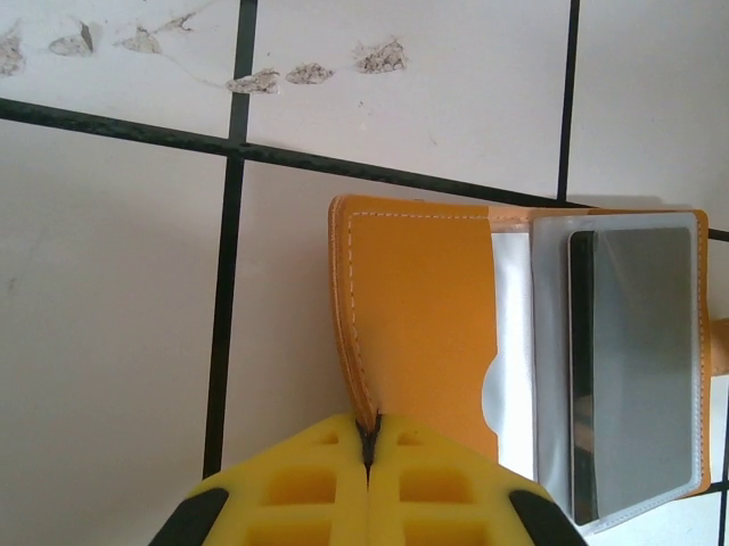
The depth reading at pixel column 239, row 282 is four inches.
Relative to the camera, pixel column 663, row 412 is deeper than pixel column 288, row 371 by one inch.
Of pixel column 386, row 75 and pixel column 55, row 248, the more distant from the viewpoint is pixel column 386, row 75.
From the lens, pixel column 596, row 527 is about five inches away.
